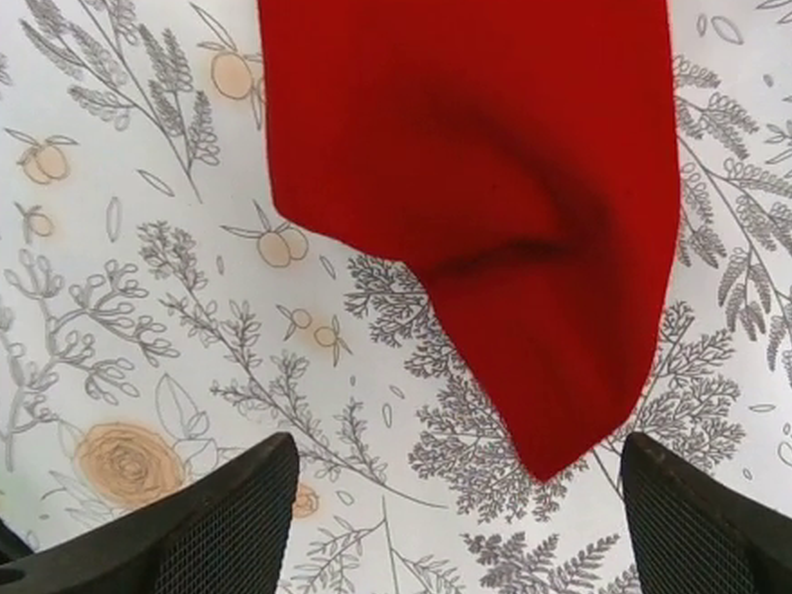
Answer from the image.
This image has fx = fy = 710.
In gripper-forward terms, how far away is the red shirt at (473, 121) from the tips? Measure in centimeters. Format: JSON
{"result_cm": 7.5}

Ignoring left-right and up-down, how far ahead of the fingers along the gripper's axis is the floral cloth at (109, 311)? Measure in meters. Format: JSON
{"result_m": 0.069}

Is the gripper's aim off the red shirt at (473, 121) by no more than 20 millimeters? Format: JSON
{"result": false}

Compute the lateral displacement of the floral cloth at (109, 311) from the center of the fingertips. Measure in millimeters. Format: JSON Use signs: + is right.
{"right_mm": -109}

